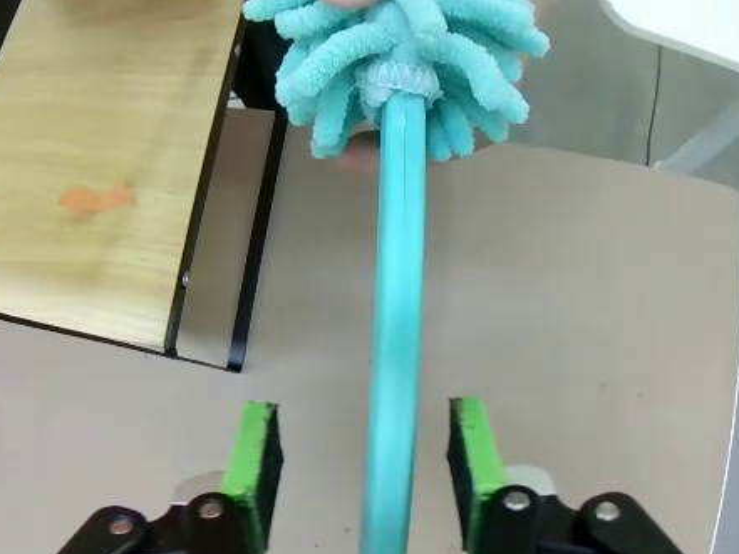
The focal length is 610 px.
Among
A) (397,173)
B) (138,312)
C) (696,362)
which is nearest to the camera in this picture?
(397,173)

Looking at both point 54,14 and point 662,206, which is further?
point 662,206

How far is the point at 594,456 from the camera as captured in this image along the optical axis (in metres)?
0.404

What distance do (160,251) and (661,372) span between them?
1.143 ft

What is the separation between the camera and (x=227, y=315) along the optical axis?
17.69 inches

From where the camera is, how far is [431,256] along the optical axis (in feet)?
1.456

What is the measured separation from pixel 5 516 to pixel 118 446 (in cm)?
13.8

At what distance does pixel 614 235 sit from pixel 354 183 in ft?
0.659

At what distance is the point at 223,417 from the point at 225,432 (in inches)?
0.45

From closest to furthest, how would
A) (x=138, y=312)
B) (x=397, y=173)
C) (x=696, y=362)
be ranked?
(x=397, y=173)
(x=138, y=312)
(x=696, y=362)

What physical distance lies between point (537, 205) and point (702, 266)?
0.458 feet

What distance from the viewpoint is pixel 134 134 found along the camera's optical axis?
306 mm

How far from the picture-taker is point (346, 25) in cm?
12.8

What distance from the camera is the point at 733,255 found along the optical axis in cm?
41.9

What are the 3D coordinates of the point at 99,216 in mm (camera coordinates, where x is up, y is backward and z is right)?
(31, -298, -141)

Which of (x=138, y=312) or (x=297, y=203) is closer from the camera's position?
(x=138, y=312)

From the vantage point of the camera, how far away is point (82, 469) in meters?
0.436

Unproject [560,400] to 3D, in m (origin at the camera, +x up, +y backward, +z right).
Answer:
(-0.088, -0.414, 0.136)

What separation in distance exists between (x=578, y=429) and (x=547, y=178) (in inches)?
7.30

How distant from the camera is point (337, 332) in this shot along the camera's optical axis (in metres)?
0.440

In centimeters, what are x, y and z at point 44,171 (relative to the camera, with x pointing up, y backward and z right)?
(5.9, -30.8, -18.3)

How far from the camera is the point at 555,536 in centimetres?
9.8

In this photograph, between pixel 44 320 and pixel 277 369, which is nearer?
pixel 44 320
